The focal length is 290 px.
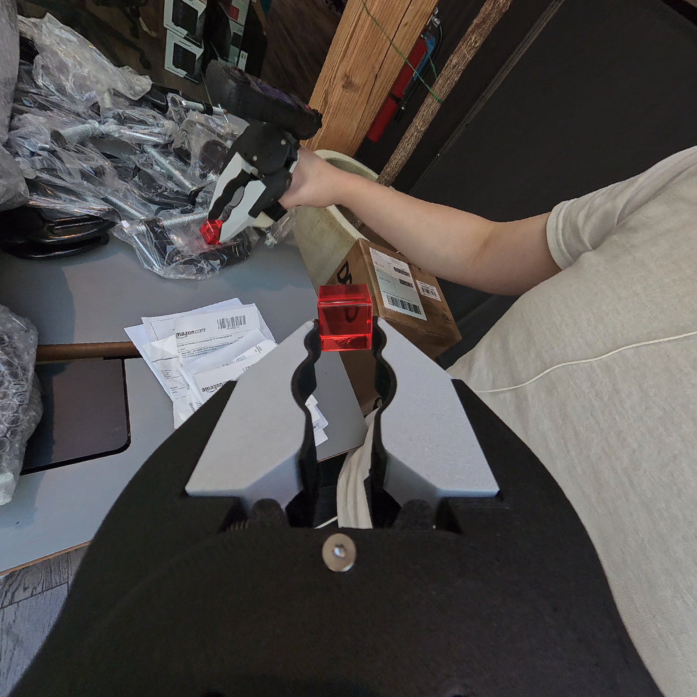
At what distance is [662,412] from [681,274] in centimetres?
9.6

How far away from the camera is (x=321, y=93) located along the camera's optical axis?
1.018 m

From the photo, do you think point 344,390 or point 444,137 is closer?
point 344,390

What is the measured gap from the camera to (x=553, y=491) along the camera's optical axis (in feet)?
0.206

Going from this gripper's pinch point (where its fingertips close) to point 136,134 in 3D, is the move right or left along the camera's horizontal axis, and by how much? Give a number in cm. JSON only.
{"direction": "left", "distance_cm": 29.2}

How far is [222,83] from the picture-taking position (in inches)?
10.56

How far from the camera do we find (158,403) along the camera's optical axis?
299mm

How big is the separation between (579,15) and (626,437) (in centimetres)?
221.2

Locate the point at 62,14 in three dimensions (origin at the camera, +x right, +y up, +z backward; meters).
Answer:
(-1.672, 1.957, -1.712)

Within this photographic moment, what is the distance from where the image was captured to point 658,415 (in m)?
0.164

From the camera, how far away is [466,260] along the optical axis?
0.455 m

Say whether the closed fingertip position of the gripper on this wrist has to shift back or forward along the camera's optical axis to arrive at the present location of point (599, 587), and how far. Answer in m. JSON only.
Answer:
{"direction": "back", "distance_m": 0.104}

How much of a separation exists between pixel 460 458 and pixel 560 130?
6.776 ft

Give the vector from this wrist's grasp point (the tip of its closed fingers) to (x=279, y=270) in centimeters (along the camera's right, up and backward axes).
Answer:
(-11.5, 11.6, -33.4)

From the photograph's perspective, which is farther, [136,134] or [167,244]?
[136,134]

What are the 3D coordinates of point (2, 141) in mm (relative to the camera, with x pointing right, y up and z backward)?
(-338, 202, -286)

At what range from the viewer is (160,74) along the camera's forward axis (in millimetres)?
2178

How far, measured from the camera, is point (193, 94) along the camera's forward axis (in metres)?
2.291

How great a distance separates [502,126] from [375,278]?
1.807m

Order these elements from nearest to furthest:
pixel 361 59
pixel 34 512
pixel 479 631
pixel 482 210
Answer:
pixel 479 631 < pixel 34 512 < pixel 361 59 < pixel 482 210

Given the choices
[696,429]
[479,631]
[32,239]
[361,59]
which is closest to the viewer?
[479,631]

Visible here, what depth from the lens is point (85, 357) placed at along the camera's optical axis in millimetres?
300

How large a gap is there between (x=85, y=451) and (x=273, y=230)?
1.300 feet

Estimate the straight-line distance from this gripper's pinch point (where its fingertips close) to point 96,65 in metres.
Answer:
0.545

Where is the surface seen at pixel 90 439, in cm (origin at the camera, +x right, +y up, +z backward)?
(-22.8, -8.0, -25.8)

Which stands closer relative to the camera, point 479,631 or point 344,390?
point 479,631

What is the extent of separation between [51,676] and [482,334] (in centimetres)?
204.2
